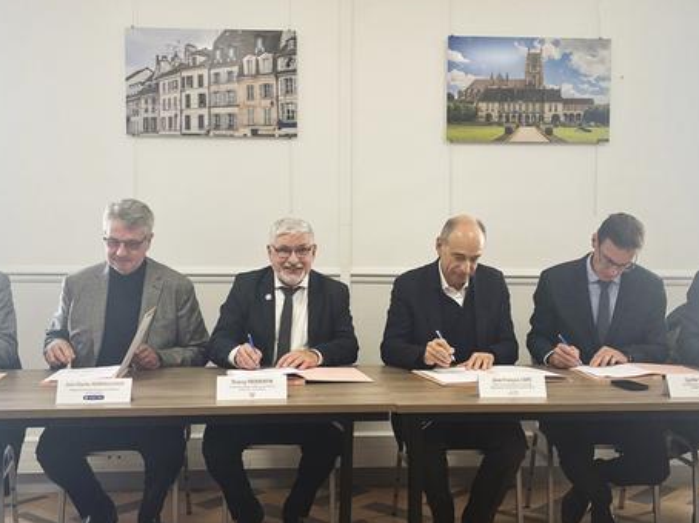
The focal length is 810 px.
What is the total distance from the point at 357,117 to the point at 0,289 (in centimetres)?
200

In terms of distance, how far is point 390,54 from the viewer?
4395mm

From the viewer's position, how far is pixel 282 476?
14.3 feet

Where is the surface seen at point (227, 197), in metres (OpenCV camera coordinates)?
(-0.66, -0.34, 4.36)

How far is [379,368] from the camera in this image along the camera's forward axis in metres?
3.27

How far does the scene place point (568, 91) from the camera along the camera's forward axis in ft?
14.6

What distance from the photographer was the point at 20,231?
4301 millimetres

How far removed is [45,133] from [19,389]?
2.01 metres

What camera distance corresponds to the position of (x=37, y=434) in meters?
4.42

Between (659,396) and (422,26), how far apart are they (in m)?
2.51

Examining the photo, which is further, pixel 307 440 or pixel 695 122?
pixel 695 122

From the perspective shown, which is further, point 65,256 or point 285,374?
point 65,256

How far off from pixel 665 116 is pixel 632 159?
12.2 inches

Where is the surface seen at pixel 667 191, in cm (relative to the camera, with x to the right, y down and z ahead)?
(179, -39, 452)

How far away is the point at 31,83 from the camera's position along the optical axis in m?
4.29

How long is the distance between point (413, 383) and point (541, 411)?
1.61 ft

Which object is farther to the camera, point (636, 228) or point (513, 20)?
point (513, 20)

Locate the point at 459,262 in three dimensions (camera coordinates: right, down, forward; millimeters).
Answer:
(469, 4, 3435)

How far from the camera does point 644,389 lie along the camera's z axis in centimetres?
278

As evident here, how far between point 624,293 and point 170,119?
2466 mm

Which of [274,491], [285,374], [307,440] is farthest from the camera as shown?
[274,491]

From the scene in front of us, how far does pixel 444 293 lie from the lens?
359 centimetres

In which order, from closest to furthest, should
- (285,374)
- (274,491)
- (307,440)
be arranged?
1. (285,374)
2. (307,440)
3. (274,491)
